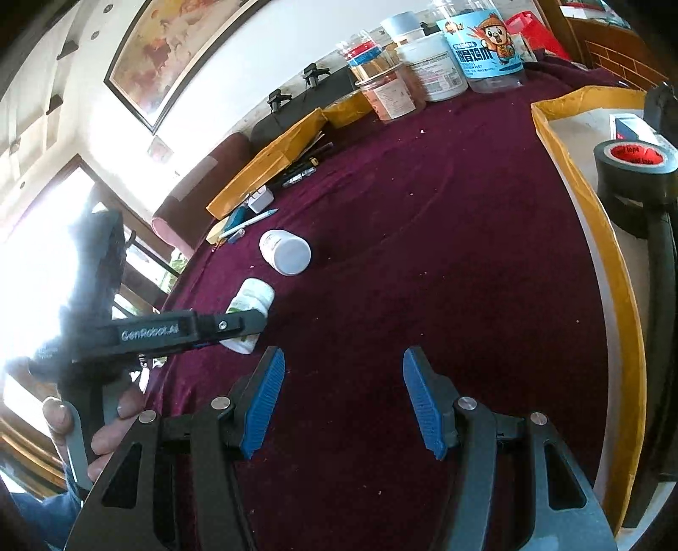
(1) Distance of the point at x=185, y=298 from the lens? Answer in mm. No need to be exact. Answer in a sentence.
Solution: It's roughly 392 millimetres from the lens.
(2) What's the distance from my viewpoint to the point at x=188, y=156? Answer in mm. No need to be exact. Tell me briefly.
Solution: 1845 millimetres from the camera.
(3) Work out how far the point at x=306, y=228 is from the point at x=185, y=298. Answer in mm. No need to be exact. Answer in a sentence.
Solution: They're about 272 millimetres apart.
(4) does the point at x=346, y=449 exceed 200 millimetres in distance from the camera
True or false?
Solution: false
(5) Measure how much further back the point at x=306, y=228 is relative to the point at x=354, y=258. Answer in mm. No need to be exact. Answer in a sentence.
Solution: It's 75 millimetres deeper.
